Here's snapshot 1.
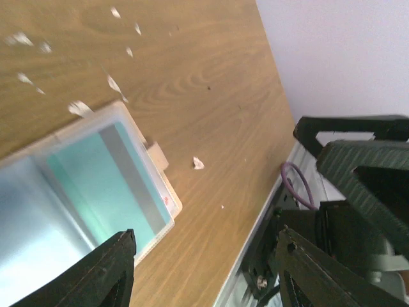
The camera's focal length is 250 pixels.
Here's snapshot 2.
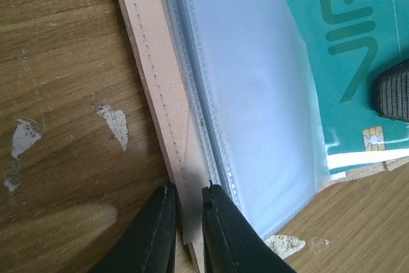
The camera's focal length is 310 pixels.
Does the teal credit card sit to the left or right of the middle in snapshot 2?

right

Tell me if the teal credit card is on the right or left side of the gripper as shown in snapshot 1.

left

